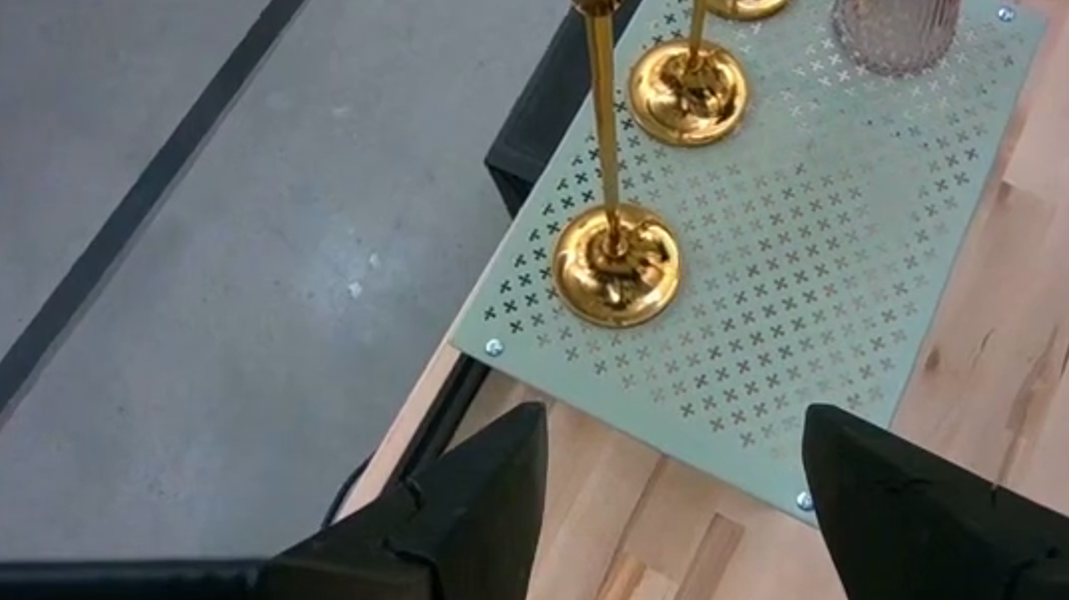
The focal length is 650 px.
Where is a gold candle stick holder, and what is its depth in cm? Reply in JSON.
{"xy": [687, 84], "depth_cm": 34.9}
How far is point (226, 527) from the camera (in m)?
1.249
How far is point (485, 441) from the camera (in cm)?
8.8
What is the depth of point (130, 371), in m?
1.334
